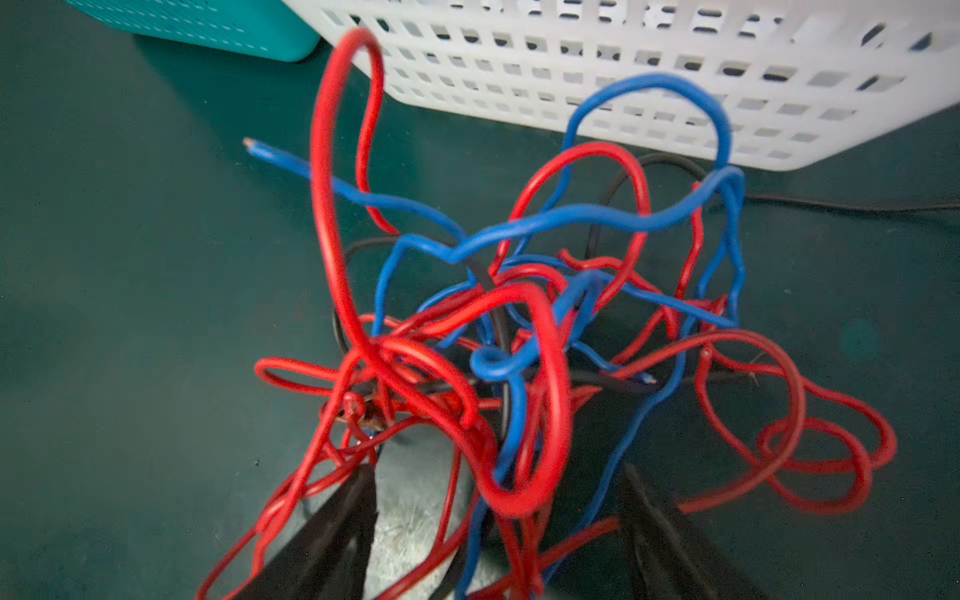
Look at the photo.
### If you counted objects on each side of the photo's vertical midline, which side's count, right or left, would include the white basket near x=821, y=73?
right

### Does hugging the left side of the frame give more or less clearance from the white basket near x=821, y=73 than hugging the right side?
more

